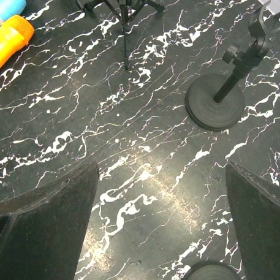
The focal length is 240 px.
What's the range from the camera to the empty round-base stand located at (x=215, y=103)?
a. 18 inches
b. 39 inches
Answer:
a
Camera view: the empty round-base stand located at (x=215, y=103) left or right of the gripper?
a. right
b. left
Answer:
a
